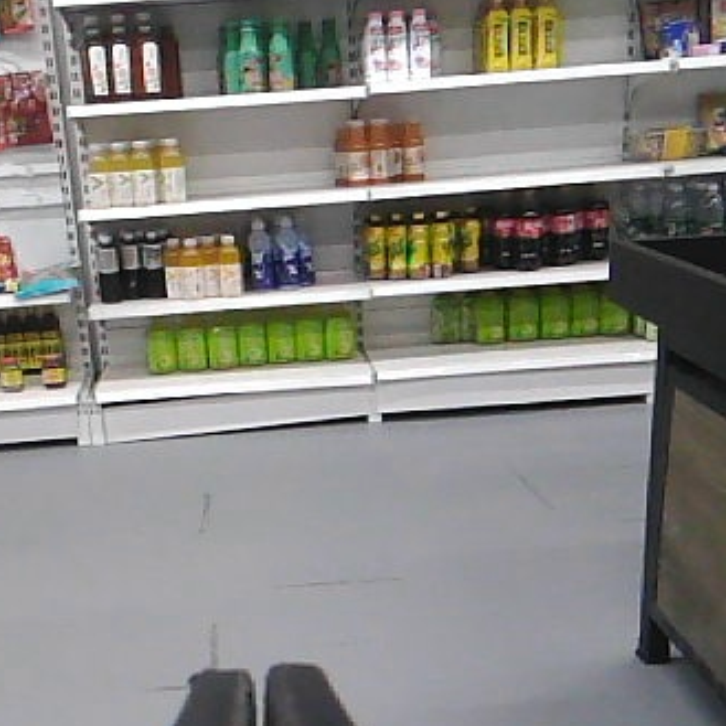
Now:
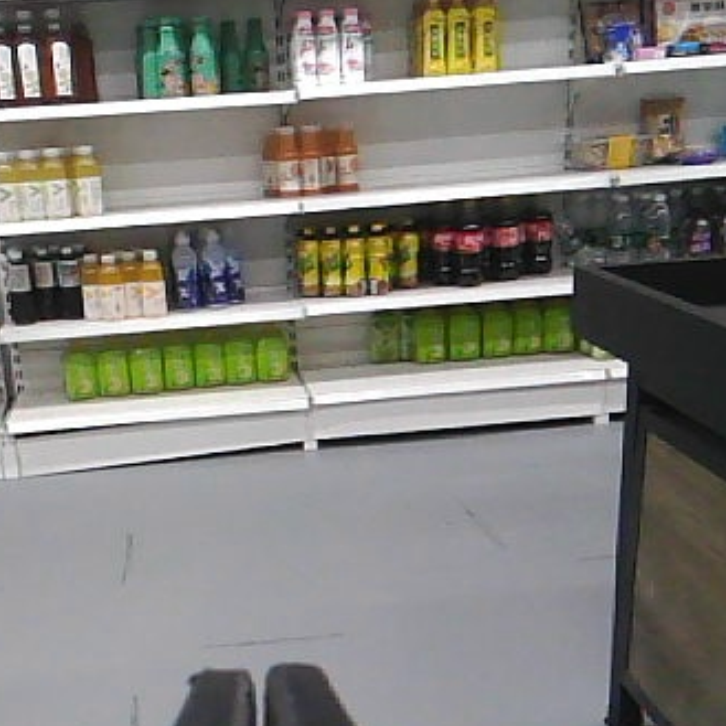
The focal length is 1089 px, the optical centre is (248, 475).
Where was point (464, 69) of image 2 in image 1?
[526, 65]
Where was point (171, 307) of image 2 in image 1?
[246, 288]
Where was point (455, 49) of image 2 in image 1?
[518, 47]
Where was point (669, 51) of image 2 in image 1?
[723, 48]
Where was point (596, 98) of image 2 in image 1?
[653, 92]
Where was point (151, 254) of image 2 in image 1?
[229, 239]
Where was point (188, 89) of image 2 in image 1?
[266, 85]
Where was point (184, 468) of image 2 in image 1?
[256, 438]
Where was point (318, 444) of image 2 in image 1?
[382, 417]
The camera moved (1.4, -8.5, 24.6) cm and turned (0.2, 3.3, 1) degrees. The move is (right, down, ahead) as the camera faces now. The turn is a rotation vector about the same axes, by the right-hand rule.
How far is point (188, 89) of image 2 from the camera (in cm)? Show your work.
Match in image 1: (266, 85)
Lens distortion: small
Corrected for the turn = (266, 85) rotated by (-0.2, -3.3, -1) degrees = (196, 89)
Disparity in x = 196 - 188 = 8 px, too small to triangulate
Depth ≈ 303.3 cm
